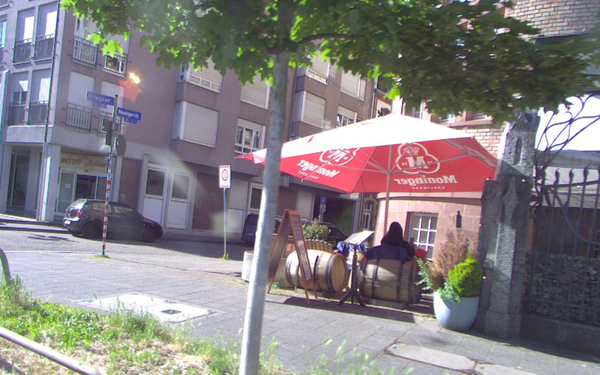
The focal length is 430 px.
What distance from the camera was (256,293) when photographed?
6895 millimetres

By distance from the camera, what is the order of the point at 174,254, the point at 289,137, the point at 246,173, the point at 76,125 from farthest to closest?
the point at 246,173
the point at 76,125
the point at 174,254
the point at 289,137

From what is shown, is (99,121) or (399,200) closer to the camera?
(399,200)

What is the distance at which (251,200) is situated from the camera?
86.3 feet

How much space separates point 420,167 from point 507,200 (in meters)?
3.75

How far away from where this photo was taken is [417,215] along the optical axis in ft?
36.1

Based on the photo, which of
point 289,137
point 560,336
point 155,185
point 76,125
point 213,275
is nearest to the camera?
point 289,137

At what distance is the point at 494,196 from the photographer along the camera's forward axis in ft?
18.9

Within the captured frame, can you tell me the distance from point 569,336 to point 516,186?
1.83 metres

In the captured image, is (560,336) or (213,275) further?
(213,275)

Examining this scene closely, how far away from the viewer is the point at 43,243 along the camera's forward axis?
1250 centimetres

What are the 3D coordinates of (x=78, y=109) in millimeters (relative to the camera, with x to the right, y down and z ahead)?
(-9794, -3307, 19002)

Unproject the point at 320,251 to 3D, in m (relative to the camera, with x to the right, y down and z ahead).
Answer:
(0.35, 1.05, 7.34)

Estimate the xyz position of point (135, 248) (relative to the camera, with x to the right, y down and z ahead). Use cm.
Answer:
(-560, 199, 1431)

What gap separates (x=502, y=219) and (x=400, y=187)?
4.40 m

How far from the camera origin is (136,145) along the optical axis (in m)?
20.9

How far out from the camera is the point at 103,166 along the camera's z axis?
20.4 metres

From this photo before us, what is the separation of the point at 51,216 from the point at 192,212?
23.0 ft

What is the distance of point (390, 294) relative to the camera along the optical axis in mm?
6664

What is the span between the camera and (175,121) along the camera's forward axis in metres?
22.3

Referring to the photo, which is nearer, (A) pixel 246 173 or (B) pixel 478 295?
(B) pixel 478 295

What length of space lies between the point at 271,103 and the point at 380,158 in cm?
707

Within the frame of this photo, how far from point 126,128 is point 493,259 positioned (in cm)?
1872
